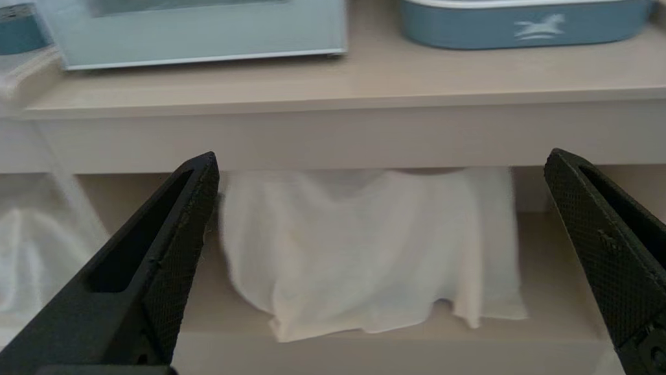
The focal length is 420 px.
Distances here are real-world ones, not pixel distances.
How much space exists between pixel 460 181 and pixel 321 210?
23.1 centimetres

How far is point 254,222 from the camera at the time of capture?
0.752m

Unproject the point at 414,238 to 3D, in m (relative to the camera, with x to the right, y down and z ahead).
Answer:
(0.139, 0.085, 0.706)

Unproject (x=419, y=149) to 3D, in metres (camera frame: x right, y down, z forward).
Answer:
(0.107, -0.047, 0.512)

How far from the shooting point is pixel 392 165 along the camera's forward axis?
0.535 meters

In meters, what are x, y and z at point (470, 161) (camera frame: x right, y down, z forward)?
(0.171, -0.032, 0.518)

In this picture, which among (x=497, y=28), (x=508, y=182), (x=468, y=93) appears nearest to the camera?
(x=468, y=93)

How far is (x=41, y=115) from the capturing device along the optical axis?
529mm

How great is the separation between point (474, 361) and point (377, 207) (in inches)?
14.87

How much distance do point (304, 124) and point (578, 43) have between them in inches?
14.48

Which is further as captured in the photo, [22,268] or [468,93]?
[22,268]

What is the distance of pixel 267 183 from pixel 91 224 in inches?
10.85

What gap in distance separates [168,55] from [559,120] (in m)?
0.489

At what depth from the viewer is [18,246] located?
33.16 inches

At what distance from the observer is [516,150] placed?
1.636 feet

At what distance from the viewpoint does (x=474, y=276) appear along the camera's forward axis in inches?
28.58

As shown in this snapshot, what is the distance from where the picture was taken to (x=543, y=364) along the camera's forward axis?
2.604 ft

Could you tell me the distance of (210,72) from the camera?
56.0 centimetres

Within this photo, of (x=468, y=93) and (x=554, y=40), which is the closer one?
(x=468, y=93)

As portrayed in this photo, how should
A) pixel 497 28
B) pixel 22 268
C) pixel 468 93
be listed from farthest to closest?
1. pixel 22 268
2. pixel 497 28
3. pixel 468 93

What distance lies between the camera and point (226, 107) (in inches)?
19.55

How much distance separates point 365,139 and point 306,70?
0.397 feet

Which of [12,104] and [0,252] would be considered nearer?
[12,104]
